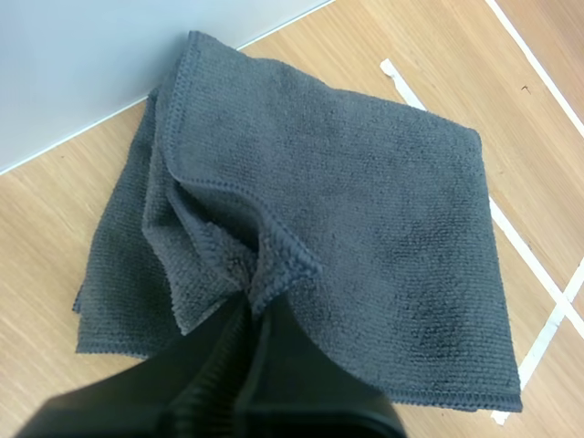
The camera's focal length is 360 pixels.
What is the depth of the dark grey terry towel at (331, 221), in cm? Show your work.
Real size ≈ 19.7 cm
Endpoints: (115, 188), (494, 247)
Size in pixels = √((494 − 115)² + (247 − 188)²) = 384 px
Depth = focal length × real size ÷ size in pixels = 360 × 19.7 ÷ 384 = 18.5 cm
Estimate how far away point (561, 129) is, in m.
0.34
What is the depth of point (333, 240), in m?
0.18
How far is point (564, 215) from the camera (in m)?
0.31
